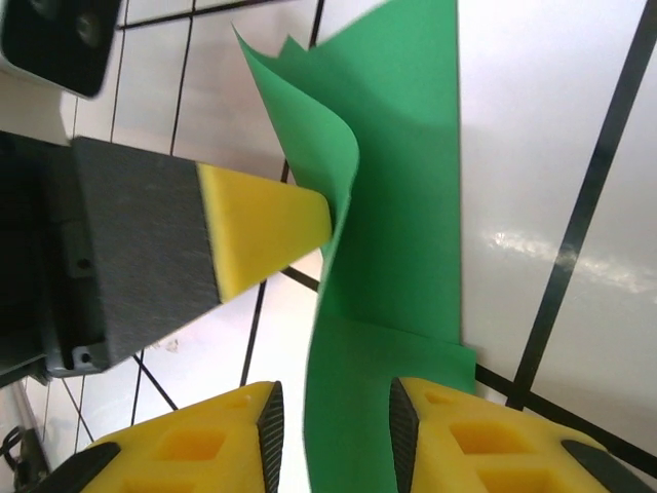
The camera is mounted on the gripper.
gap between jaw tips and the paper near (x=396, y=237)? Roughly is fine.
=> approx. 5 centimetres
